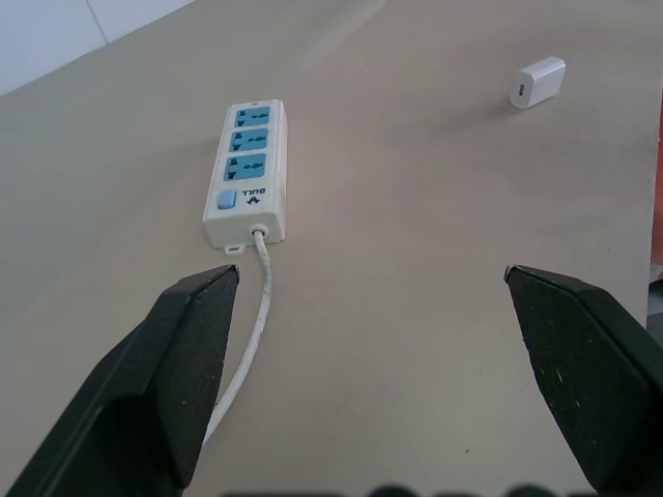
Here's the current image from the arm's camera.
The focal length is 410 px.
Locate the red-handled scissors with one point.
Red-handled scissors not found
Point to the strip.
(249, 171)
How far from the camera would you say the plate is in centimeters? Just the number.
Not visible
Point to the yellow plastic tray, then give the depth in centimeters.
Yellow plastic tray not found
